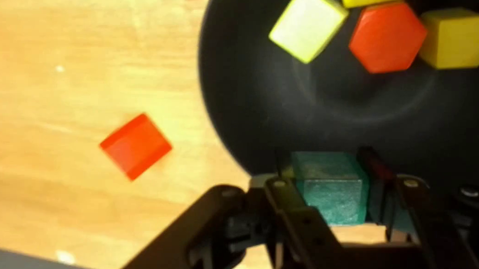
Input: Seen from the wrist camera, is moving the green block at pixel 331,178 toward the black bowl at pixel 456,124 a move to the right or to the left?
Output: right
Input: Is the red block at pixel 390,31 too wide to fit in the gripper, which opens to 20 mm?
Output: Yes.
Input: For moving the black bowl at pixel 456,124 to the green block at pixel 331,178, state the direction in the image: up or down.
Output: down
Input: what's the camera-frame offset from the green block at pixel 331,178 to the red block at pixel 390,31 (left/right, up/down, forward/back)? (Unit: mm) Positive means right and down and forward.
Output: (+37, -74, +33)
